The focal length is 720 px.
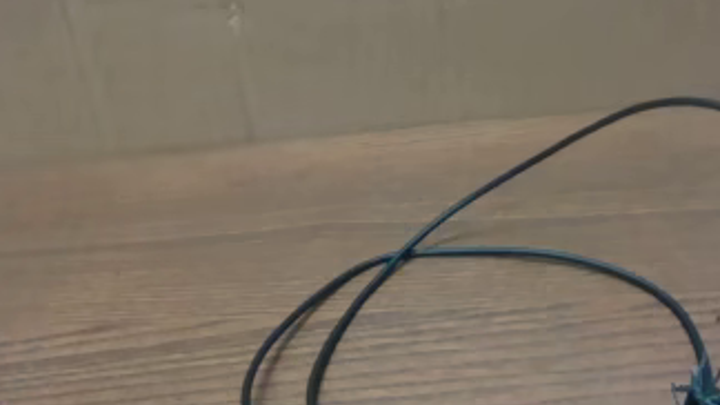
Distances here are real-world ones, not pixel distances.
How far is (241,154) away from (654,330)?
382 mm

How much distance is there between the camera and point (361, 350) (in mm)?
391

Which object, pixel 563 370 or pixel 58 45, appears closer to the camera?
pixel 563 370

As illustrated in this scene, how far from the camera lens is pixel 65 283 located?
490 mm

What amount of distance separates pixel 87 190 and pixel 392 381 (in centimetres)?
36.9

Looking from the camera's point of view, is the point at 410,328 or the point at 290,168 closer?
the point at 410,328

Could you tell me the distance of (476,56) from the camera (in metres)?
0.609

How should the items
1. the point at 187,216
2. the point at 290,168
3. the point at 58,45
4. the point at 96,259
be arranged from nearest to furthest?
the point at 96,259, the point at 187,216, the point at 290,168, the point at 58,45

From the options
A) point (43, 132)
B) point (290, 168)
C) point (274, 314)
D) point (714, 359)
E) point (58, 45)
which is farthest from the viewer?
point (43, 132)

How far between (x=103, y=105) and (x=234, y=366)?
0.363 metres

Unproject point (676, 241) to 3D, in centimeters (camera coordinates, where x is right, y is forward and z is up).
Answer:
(18.7, 43.7, -2.2)

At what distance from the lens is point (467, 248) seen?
0.462 metres

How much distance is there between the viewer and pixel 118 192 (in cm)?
60.4

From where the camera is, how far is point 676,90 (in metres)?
0.608

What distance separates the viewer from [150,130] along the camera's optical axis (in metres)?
0.667

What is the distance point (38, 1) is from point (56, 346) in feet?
1.121

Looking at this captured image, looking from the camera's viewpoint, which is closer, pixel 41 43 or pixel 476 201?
pixel 476 201

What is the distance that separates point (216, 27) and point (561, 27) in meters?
0.291

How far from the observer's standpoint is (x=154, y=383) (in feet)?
1.277

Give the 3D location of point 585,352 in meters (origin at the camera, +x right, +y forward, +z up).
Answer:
(0.111, 0.368, -0.074)

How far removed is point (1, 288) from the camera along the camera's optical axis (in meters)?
0.495

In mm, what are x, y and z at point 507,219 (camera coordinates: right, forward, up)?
(97, 485, -10)

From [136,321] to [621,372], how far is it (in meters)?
0.274
